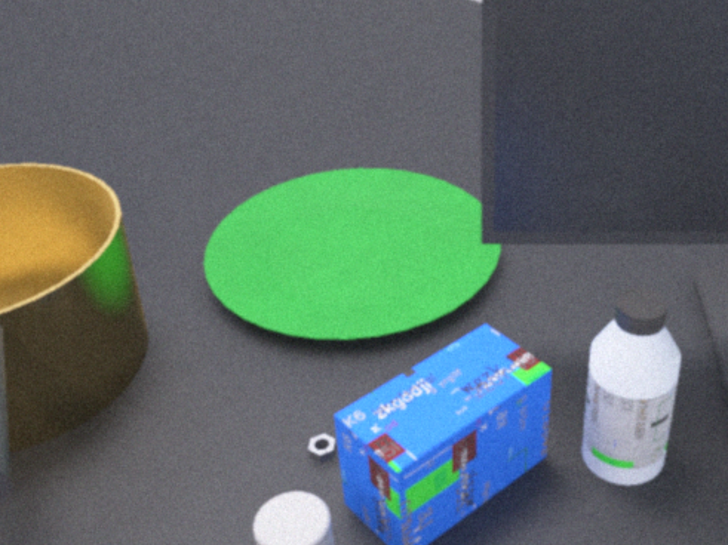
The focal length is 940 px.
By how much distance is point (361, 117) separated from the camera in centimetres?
103.0

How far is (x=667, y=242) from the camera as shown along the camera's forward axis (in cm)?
64.9

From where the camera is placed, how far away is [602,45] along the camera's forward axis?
1.860ft

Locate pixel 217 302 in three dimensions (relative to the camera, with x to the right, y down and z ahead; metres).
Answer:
(-0.119, 0.024, 0.782)

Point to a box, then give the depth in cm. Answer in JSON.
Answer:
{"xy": [444, 439], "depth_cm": 53.4}

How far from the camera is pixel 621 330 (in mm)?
545

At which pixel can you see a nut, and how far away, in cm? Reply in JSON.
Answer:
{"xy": [322, 453], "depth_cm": 62.8}

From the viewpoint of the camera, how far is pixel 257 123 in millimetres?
1033

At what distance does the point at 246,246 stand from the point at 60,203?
15.4cm

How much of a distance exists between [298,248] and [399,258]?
91mm

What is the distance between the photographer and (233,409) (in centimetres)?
68.1

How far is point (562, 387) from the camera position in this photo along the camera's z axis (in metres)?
0.671

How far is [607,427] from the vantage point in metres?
0.574

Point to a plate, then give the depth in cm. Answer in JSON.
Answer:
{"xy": [350, 253], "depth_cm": 81.7}

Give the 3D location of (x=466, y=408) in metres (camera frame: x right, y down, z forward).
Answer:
(0.060, 0.080, 0.552)
